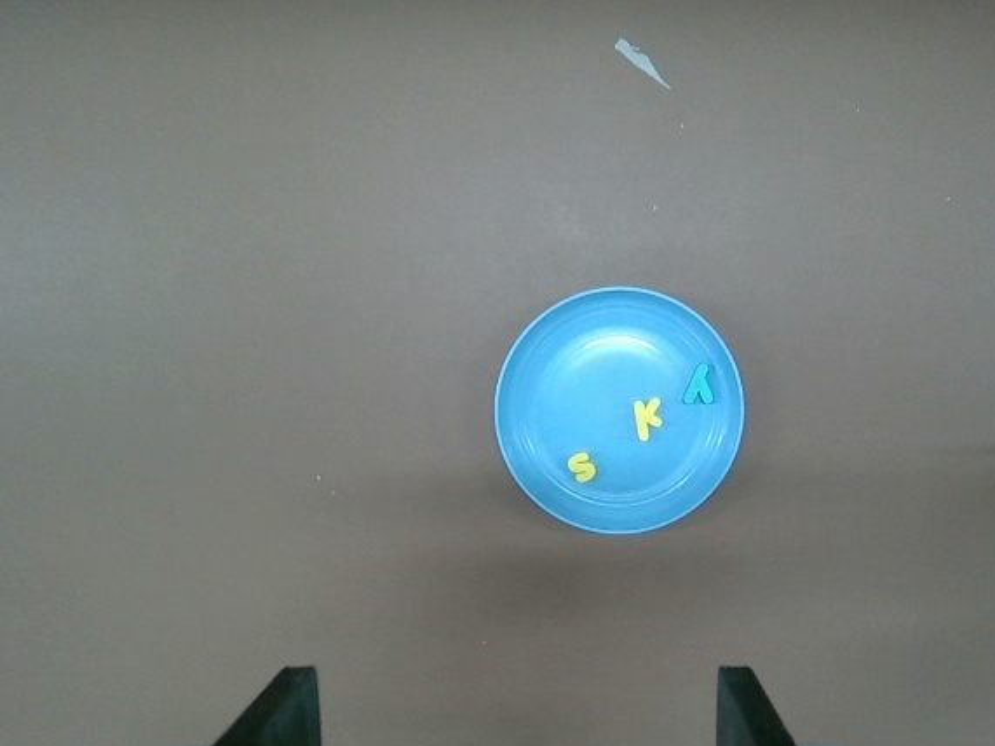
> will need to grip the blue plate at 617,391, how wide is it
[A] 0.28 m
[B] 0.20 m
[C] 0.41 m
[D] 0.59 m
B
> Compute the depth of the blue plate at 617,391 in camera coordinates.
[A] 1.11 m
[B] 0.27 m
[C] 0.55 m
C
